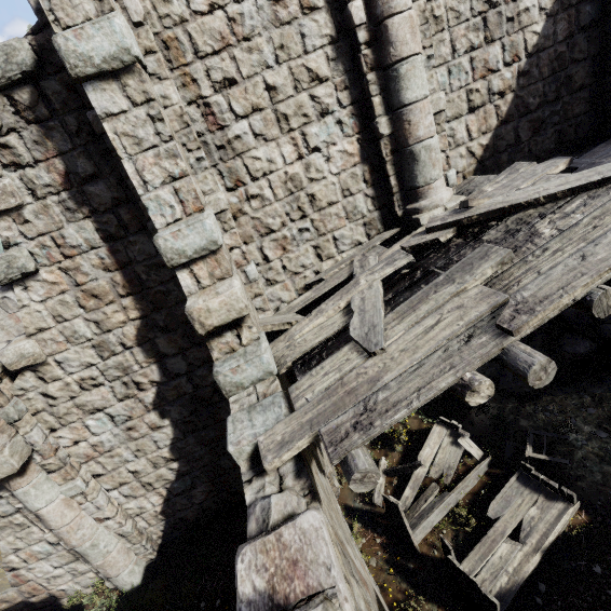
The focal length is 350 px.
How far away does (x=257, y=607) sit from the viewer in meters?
2.46

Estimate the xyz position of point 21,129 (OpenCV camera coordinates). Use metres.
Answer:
(-4.20, -2.60, 5.37)

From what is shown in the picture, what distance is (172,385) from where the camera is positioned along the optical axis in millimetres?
7180

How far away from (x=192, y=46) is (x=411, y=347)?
5.56 metres

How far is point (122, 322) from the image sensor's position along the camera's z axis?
656 centimetres

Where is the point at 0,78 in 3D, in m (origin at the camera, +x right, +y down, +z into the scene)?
(-4.23, -3.14, 5.07)

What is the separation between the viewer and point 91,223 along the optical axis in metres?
5.95

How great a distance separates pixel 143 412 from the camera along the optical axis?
7228 mm

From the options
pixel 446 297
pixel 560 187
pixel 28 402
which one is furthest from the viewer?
pixel 28 402

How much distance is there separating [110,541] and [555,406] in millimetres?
10018

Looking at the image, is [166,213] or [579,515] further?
[579,515]

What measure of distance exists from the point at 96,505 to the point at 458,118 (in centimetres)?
1080

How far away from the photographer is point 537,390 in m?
7.16

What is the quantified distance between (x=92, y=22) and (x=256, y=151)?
259 centimetres

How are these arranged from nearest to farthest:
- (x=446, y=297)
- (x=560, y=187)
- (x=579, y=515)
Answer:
(x=446, y=297)
(x=560, y=187)
(x=579, y=515)

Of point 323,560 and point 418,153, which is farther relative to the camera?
point 418,153

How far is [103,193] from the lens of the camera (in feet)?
19.2

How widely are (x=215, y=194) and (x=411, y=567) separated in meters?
7.25

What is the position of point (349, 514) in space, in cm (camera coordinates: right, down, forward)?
(92, 438, 705)

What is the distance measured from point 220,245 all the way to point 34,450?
562 centimetres

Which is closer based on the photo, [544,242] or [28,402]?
[544,242]

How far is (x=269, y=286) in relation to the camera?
6962mm

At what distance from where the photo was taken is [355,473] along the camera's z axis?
2.96 m
